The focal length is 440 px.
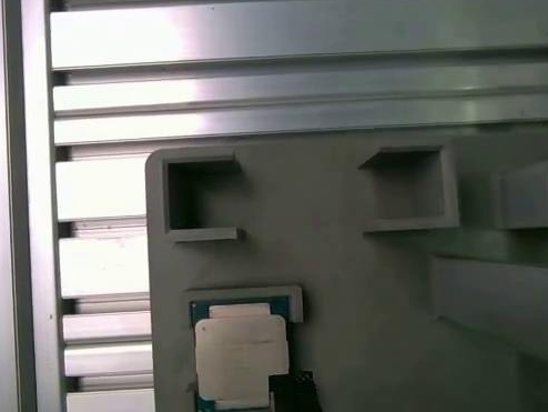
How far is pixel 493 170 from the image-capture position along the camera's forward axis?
0.229 metres

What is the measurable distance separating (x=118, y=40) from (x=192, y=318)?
5.89 inches

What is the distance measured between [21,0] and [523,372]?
0.326 m

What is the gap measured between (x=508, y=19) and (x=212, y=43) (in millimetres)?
159

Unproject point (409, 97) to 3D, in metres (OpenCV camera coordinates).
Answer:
(0.072, -0.058, 0.236)

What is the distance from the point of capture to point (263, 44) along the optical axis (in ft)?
0.771

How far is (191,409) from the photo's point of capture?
203 mm

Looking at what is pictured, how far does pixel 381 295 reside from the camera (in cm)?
22.2

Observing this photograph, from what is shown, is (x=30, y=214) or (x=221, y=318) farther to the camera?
(x=30, y=214)

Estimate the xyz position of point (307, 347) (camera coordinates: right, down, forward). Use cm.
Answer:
(1.7, 7.1, 21.9)

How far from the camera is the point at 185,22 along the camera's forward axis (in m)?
0.235

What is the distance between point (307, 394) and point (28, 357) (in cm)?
16.3

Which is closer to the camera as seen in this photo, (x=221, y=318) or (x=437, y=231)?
(x=221, y=318)

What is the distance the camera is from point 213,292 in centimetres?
20.9

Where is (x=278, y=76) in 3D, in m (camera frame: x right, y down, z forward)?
(0.003, -0.069, 0.235)

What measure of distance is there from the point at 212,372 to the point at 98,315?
0.069m

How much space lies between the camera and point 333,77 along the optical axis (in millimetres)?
236

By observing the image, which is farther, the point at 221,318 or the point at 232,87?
the point at 232,87

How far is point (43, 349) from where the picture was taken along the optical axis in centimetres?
22.1

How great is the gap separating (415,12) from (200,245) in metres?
0.168

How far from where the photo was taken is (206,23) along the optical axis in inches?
9.24
